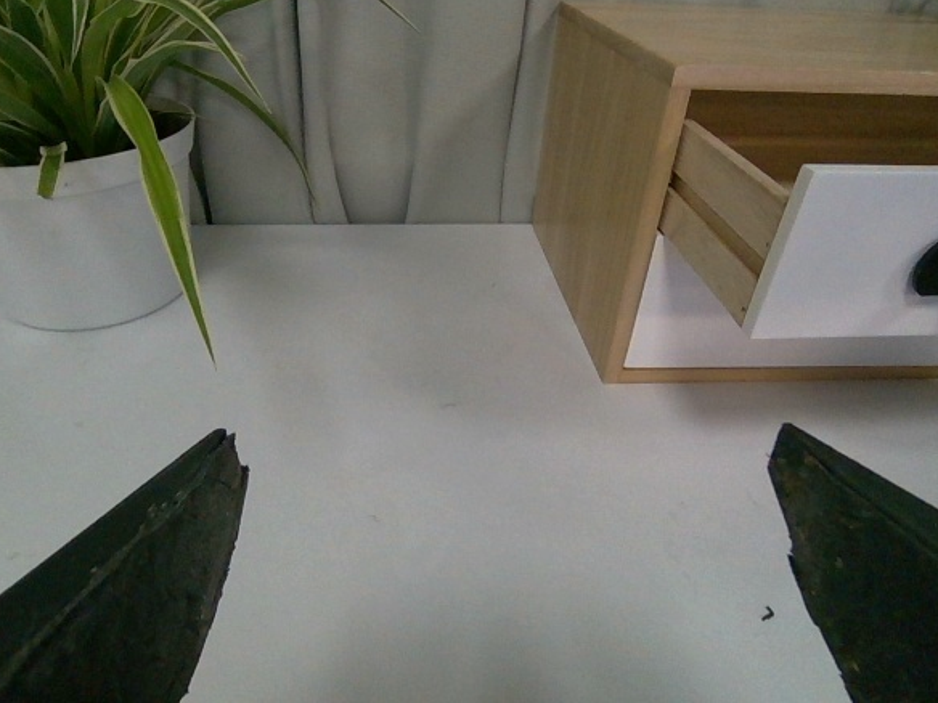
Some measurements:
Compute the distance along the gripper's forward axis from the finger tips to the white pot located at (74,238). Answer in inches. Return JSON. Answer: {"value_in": 12.4}
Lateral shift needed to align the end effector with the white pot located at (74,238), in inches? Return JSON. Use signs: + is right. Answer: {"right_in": -9.8}
